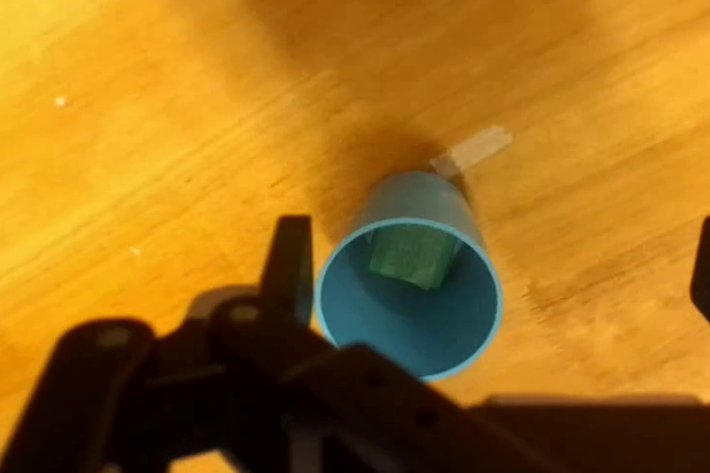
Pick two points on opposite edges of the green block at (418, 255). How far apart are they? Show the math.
True span ≈ 4.1 cm
Opposite edges: (370, 240), (450, 265)
Apparent span = sqrt((450 - 370)^2 + (265 - 240)^2) = 84 px
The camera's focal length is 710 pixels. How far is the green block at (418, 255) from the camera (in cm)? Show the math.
Distance = focal length * true span / apparent span = 710 * 4.1 / 84 = 34.7 cm
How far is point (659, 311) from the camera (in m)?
0.369
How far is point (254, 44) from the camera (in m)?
0.339
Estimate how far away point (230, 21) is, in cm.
33.6
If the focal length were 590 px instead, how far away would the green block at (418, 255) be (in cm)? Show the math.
Distance = focal length * true span / apparent span = 590 * 4.1 / 84 = 28.8 cm
